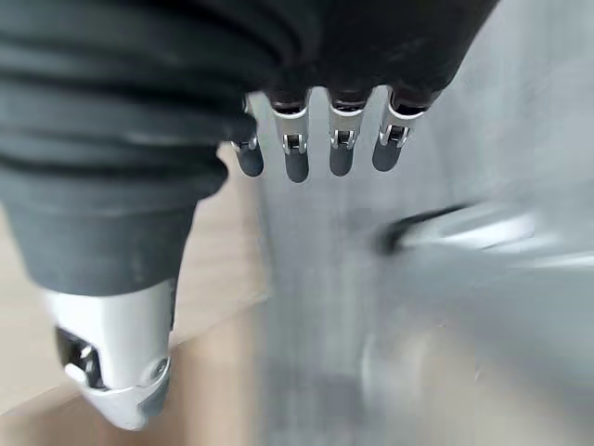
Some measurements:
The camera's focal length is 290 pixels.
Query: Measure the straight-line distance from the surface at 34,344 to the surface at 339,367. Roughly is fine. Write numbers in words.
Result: Fifty-five centimetres
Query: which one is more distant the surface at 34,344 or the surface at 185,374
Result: The surface at 185,374
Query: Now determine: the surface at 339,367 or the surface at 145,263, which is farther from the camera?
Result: The surface at 339,367
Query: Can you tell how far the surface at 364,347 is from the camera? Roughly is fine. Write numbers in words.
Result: Sixty-three centimetres
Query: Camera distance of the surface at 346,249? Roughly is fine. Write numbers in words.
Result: Sixty-three centimetres
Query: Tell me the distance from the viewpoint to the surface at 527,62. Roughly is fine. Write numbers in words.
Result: Fifty-two centimetres
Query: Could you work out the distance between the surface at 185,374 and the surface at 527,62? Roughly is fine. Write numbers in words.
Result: Ninety-five centimetres
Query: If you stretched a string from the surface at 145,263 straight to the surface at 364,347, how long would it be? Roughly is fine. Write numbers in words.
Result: Sixty-six centimetres
